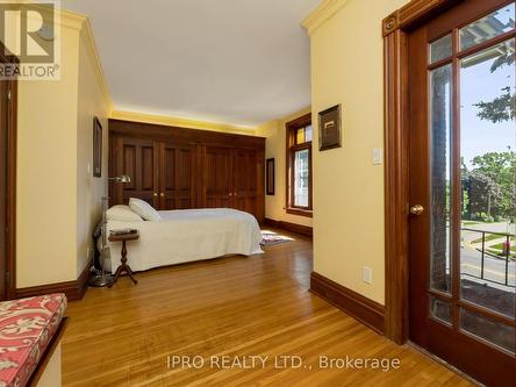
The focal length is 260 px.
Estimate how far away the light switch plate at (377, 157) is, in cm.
184.5
